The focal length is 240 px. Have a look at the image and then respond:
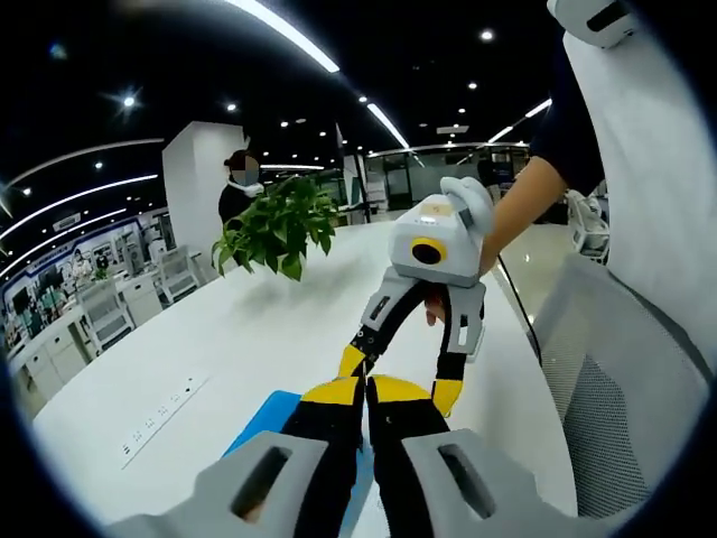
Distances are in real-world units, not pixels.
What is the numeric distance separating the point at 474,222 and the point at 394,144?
5.99 meters

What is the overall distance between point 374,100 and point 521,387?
4450 millimetres

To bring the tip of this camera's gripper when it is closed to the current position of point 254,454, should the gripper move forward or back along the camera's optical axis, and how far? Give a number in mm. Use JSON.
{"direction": "back", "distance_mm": 72}

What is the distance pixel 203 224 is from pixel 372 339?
3.21 m

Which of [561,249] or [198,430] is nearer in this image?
[198,430]

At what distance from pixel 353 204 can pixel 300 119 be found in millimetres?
2878

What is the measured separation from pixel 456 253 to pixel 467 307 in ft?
0.16

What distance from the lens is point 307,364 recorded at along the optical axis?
0.38 m

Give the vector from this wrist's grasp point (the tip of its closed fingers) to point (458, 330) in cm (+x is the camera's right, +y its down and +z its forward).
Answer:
(7.2, -1.1, 5.7)

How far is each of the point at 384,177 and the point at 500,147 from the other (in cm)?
311.9

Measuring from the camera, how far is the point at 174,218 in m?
2.67

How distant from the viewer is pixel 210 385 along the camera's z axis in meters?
0.33

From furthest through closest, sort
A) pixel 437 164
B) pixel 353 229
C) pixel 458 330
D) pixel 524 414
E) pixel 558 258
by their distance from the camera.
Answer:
pixel 437 164
pixel 558 258
pixel 353 229
pixel 524 414
pixel 458 330

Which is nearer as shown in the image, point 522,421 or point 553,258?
point 522,421

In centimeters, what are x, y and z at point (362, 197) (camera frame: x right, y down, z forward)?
(-1.2, -63.0, 201.8)

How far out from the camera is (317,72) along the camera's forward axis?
233.0 centimetres

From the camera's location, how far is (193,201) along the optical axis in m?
2.49

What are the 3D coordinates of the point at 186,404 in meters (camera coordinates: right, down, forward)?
(-0.312, 0.237, 0.277)

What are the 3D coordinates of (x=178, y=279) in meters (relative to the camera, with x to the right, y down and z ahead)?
(-2.099, 0.115, 2.081)

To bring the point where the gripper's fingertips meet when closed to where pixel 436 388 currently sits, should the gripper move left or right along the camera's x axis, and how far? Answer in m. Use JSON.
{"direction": "right", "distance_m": 0.051}

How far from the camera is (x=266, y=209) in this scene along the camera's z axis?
24.67 inches

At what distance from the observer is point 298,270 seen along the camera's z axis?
2.019 feet

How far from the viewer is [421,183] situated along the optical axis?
537.6 cm

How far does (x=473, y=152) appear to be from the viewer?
4.86 meters

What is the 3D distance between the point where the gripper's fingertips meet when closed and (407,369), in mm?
251

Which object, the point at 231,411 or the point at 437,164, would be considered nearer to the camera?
the point at 231,411

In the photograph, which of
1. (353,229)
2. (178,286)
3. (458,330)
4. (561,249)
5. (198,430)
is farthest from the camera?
(561,249)
